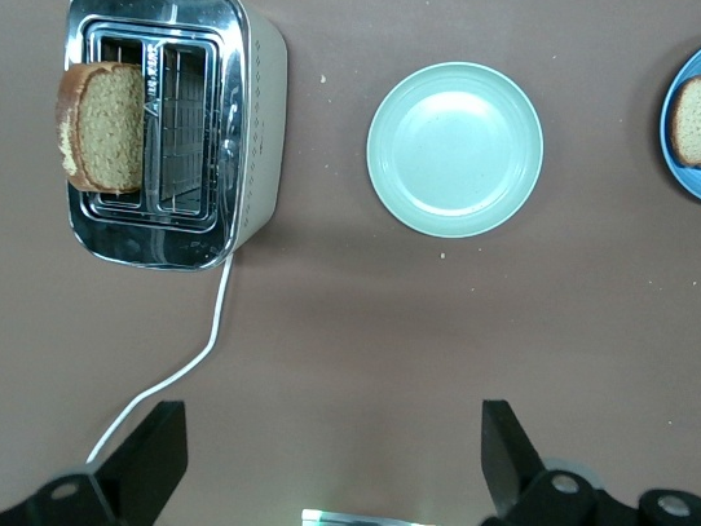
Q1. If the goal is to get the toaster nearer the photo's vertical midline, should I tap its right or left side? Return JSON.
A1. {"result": "left"}

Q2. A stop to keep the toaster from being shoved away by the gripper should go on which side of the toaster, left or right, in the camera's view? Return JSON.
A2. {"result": "left"}

